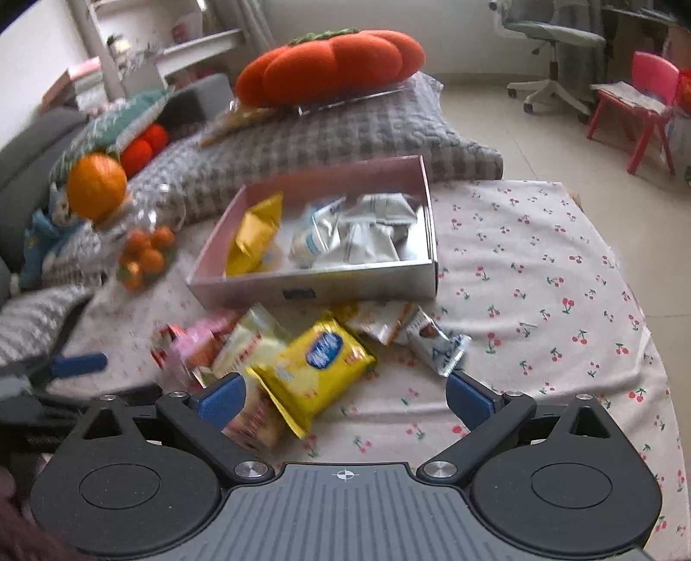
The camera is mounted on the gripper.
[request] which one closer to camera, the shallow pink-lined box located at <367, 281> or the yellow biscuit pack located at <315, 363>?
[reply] The yellow biscuit pack.
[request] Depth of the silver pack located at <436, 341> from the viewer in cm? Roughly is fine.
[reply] 24 centimeters.
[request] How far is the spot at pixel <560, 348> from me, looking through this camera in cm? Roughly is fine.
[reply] 22 centimeters.
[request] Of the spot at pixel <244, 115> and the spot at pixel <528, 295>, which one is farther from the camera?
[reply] The spot at pixel <244, 115>.
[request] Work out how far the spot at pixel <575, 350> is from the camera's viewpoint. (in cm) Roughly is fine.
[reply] 21 centimeters.
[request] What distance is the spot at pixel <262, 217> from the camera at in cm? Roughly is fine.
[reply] 35 centimeters.
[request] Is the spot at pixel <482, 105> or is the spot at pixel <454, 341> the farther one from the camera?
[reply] The spot at pixel <482, 105>.
